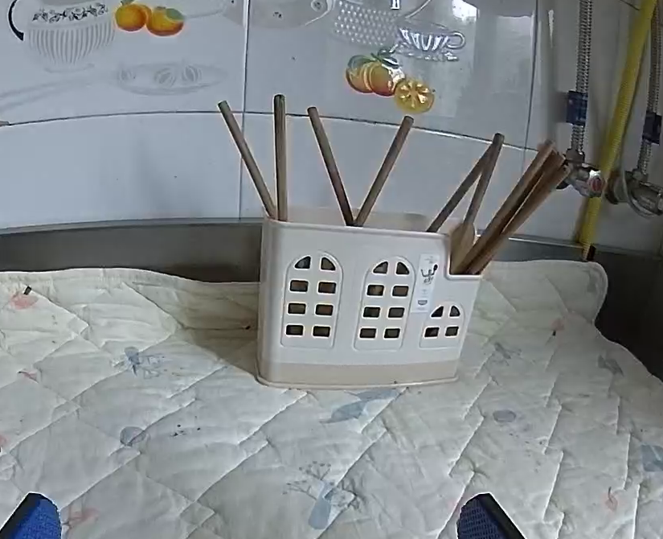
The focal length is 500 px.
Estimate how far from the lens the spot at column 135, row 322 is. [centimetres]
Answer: Around 45.4 centimetres.
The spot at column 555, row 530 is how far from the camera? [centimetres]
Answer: About 28.0 centimetres from the camera.
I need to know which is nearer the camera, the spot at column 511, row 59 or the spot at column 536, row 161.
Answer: Closer: the spot at column 536, row 161
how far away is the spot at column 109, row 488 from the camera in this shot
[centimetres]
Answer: Looks like 26.8 centimetres.
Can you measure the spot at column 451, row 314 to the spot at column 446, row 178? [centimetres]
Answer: 18.4 centimetres or so.
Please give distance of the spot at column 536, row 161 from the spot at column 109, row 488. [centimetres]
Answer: Around 39.3 centimetres, point to point.
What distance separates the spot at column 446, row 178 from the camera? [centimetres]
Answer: 54.8 centimetres from the camera.
